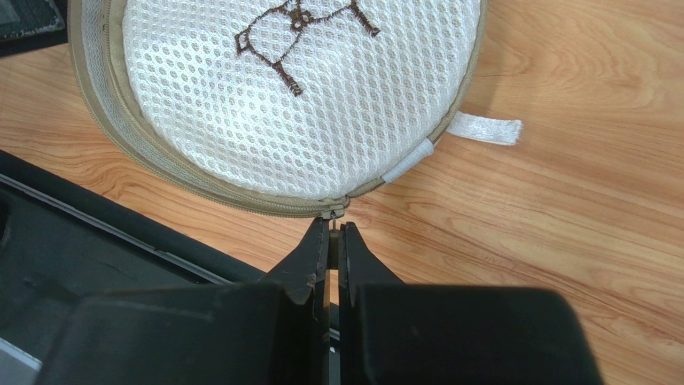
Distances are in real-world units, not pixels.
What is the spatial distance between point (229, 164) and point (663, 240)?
8.30 inches

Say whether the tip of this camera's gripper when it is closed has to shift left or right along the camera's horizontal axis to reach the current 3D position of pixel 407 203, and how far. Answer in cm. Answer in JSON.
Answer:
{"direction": "right", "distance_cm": 4.1}

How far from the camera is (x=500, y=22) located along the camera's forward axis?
0.587 ft

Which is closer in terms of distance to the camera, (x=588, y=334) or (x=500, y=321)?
(x=500, y=321)

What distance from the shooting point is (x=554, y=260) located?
182mm

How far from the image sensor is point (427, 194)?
19.6 centimetres

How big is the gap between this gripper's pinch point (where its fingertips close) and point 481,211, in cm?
8.9

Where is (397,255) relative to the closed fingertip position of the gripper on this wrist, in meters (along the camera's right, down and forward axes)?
(0.036, 0.020, 0.053)

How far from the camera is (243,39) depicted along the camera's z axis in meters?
0.14

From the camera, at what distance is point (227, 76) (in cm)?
13.9

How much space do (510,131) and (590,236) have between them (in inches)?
2.69

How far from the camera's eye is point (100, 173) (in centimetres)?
25.1

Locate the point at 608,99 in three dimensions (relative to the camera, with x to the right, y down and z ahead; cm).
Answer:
(13.5, -4.6, 17.0)

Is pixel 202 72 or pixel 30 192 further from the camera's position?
pixel 30 192

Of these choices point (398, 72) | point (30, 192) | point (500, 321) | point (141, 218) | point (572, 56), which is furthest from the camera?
point (30, 192)

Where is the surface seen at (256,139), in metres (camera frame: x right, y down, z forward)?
(-0.033, -0.021, 0.138)

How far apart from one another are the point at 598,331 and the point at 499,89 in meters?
0.14

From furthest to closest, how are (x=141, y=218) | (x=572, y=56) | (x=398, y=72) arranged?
1. (x=141, y=218)
2. (x=572, y=56)
3. (x=398, y=72)

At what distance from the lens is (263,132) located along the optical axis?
0.14m

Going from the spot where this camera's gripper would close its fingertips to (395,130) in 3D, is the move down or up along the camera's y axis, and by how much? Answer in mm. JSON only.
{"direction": "up", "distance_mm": 41}

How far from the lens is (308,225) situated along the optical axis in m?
0.21

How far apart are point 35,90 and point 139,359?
1.065 feet

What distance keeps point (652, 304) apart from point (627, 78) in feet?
0.37

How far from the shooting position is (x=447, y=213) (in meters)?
0.19

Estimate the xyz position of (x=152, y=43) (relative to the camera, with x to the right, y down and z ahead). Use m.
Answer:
(-0.078, -0.062, 0.143)

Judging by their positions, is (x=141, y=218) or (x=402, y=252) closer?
(x=402, y=252)

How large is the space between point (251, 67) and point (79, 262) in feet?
0.75
